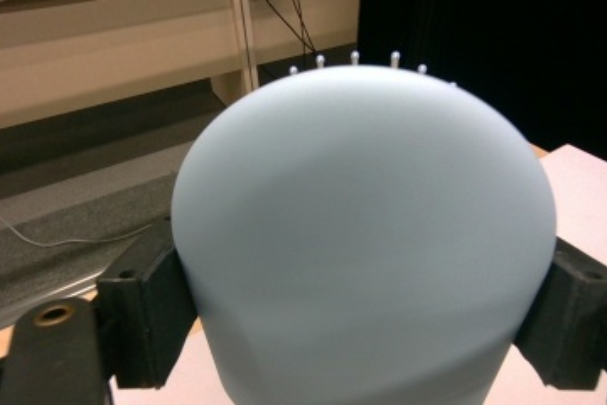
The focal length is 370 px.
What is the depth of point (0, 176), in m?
1.526
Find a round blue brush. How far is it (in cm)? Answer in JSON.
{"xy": [365, 237], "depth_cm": 6.7}
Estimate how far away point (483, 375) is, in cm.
8.0
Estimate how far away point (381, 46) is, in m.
1.264
